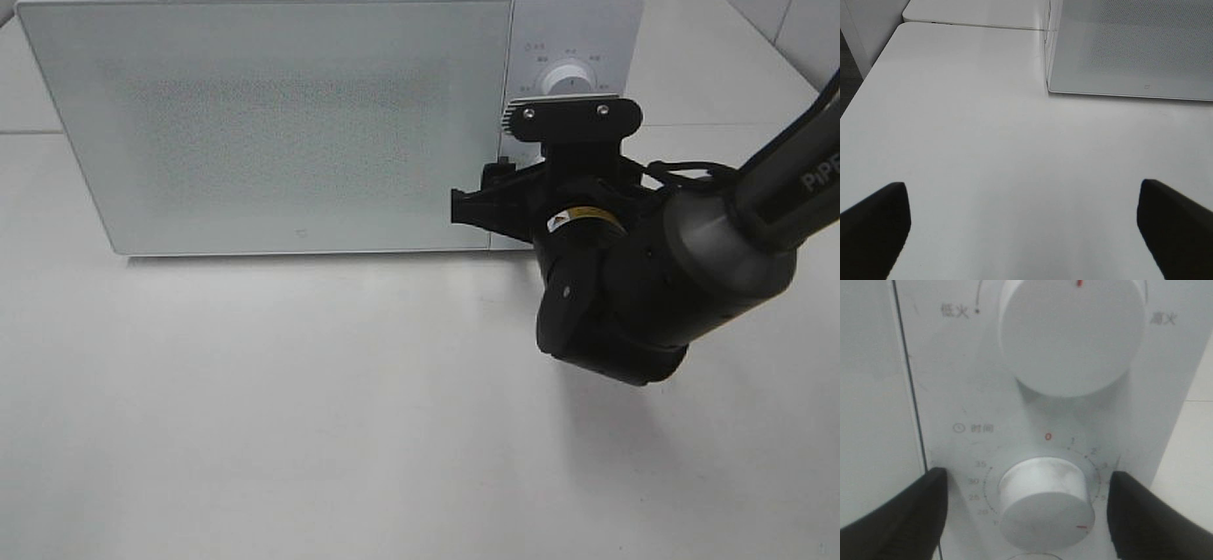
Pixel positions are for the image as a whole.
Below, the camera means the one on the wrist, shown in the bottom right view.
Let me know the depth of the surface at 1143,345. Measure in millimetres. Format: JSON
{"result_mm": 96}
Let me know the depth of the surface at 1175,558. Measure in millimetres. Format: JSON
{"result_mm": 76}
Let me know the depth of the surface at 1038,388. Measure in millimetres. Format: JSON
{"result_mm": 86}
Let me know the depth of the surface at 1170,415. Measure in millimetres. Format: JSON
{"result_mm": 113}
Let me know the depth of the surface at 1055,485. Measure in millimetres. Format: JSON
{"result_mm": 111}
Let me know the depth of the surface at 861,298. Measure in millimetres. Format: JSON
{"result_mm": 86}
